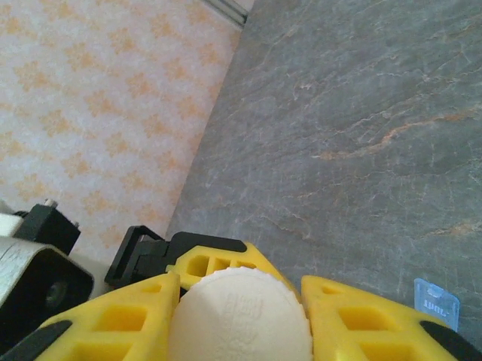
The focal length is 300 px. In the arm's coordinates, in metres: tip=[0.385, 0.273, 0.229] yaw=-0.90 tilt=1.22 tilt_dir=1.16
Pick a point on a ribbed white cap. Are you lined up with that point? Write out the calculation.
Ribbed white cap: pixel (241, 311)
Going straight down, the gripper lands at: (459, 316)
Gap right in the image ~ 0.012 m (as if seen from straight overhead; perspective puts the point's pixel left of the landing spot)
Gap up in the image ~ -0.009 m
Image right, in the arm's axes = (cos(yaw), sin(yaw)) = (cos(-0.90), sin(-0.90)) = (0.622, -0.783)
Image up, in the arm's axes = (-sin(yaw), cos(yaw)) = (0.783, 0.622)
Move = gap right * image right + gap up * image up = 0.012 * (0.622, -0.783) + (-0.009) * (0.783, 0.622) = (0.000, -0.015) m
New position = tip + move = (0.385, 0.273) + (0.000, -0.015) = (0.385, 0.258) m
Length of the move = sqrt(0.000**2 + (-0.015)**2) = 0.015 m
Lined up (within 0.02 m)? 0.015 < 0.02, so yes
